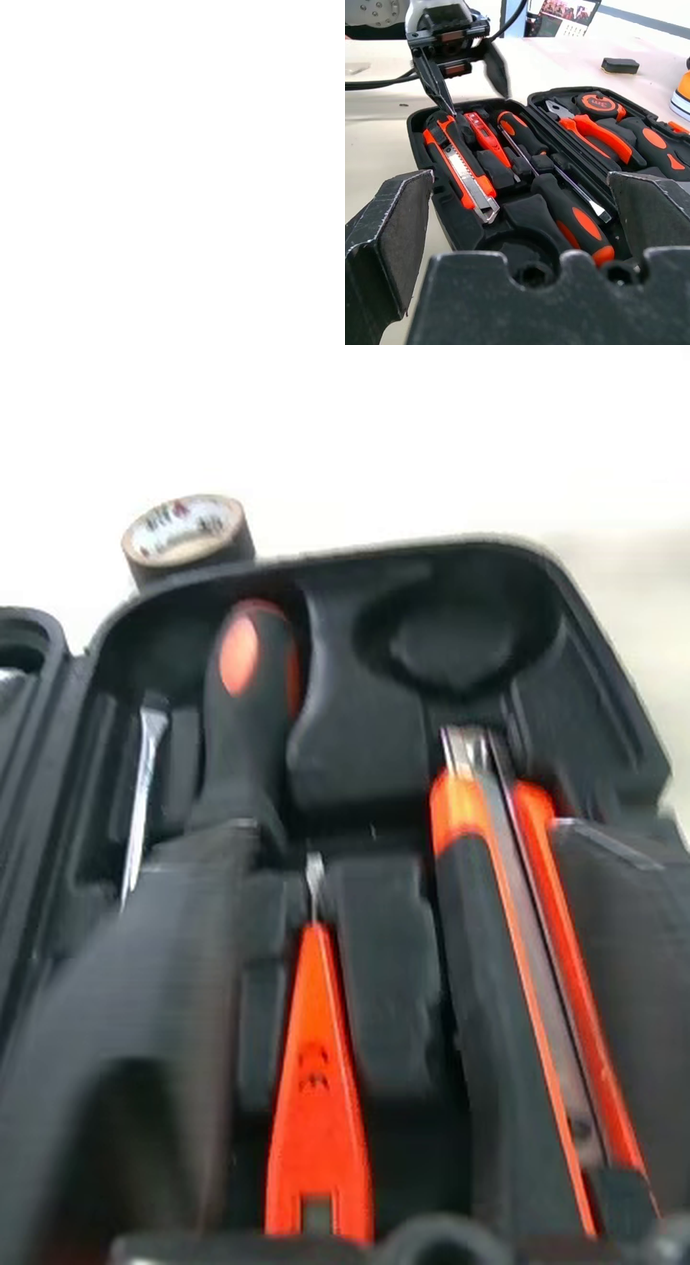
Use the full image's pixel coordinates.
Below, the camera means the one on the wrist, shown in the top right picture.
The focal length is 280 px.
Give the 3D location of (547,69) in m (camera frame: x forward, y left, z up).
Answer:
(0.546, -0.057, 0.199)

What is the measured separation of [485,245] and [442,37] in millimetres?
174

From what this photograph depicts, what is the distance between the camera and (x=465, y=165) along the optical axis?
247 millimetres

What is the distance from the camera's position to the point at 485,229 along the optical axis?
0.207 m

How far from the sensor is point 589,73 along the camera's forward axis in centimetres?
55.4

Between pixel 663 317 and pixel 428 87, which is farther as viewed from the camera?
pixel 428 87

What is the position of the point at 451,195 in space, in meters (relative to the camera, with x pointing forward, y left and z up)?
(0.221, 0.052, -0.018)

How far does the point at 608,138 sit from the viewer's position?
1.021 feet

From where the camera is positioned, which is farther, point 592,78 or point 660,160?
point 592,78

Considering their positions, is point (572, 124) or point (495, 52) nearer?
point (495, 52)

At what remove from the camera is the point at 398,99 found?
0.377m

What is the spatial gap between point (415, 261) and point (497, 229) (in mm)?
133

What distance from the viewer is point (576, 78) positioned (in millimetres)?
524

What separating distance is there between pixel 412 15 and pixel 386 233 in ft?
0.799

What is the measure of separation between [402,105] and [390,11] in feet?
0.389

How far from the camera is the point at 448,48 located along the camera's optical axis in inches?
9.95

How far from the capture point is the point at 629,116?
14.78 inches
